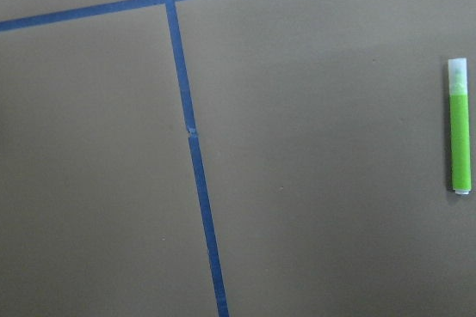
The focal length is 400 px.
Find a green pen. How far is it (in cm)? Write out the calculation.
Location: (460, 126)
Edge pixels: (457, 59), (462, 194)
Span in the image = sqrt((462 - 457)^2 + (194 - 59)^2) = 135 px
Physical span: about 13.9 cm
Depth = focal length * physical span / span in the image = 400 * 13.9 / 135 = 41.2 cm
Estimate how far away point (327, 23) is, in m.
0.414
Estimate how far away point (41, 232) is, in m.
0.404
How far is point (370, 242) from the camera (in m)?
0.406
